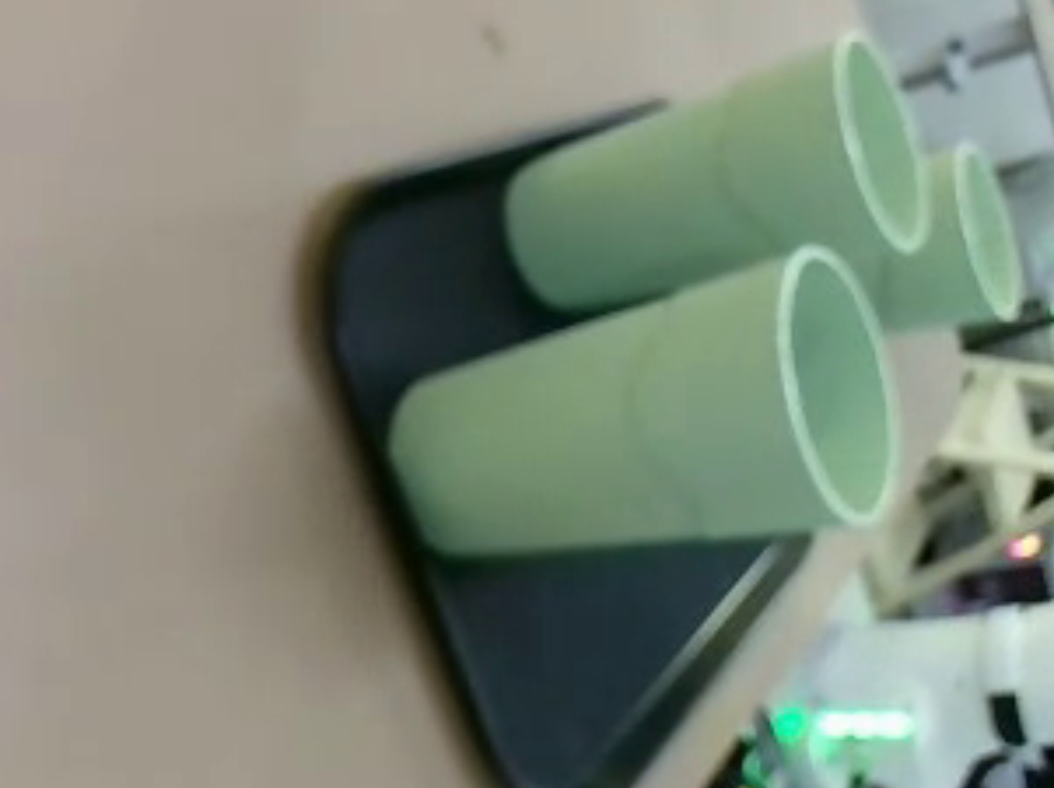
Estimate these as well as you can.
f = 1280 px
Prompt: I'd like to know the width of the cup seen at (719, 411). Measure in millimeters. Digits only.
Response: 74

